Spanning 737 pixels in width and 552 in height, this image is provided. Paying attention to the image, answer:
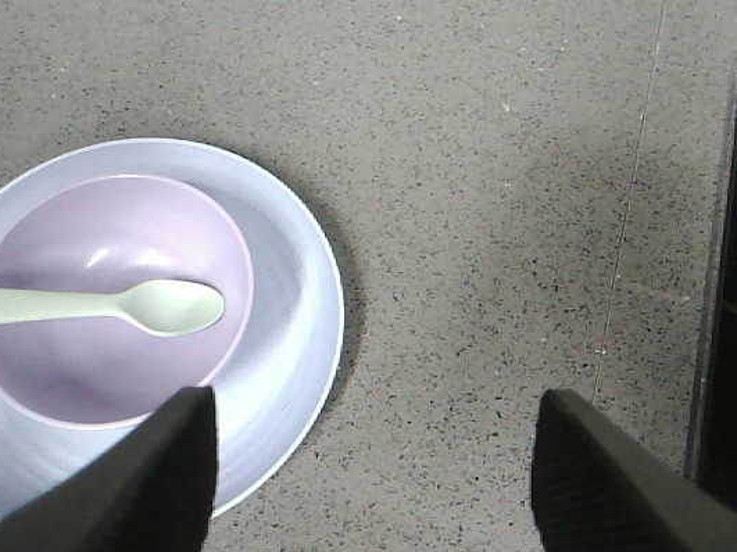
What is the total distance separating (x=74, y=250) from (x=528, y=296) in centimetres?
26.5

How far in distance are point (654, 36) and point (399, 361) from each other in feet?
1.03

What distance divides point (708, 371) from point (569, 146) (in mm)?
167

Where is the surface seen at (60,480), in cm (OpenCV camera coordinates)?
(-15.4, 10.3, 35.2)

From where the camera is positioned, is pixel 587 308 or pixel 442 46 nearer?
pixel 587 308

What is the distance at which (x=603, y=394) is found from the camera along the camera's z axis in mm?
388

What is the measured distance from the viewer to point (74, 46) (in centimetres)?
48.5

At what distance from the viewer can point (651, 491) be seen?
84 mm

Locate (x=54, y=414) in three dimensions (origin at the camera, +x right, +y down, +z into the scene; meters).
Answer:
(-0.146, 0.064, 0.326)

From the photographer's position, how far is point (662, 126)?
0.47 m

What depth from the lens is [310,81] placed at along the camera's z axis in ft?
1.56

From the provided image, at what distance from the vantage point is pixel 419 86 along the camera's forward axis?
477 mm

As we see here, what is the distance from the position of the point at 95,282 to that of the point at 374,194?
0.17 m

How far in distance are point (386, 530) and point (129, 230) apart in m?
0.22

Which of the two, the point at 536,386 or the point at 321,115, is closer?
the point at 536,386

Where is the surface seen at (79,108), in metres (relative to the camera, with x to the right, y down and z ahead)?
(-0.192, -0.112, 0.463)

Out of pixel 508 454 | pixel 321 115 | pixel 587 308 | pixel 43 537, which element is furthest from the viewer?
pixel 321 115

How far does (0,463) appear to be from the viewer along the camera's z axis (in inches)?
13.77

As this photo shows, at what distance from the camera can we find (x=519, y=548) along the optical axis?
13.96 inches

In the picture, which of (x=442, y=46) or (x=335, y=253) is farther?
(x=442, y=46)

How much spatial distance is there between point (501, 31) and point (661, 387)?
275mm

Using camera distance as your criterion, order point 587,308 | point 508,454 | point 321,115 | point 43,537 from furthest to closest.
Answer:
point 321,115 > point 587,308 > point 508,454 > point 43,537

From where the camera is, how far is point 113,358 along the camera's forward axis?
14.92 inches
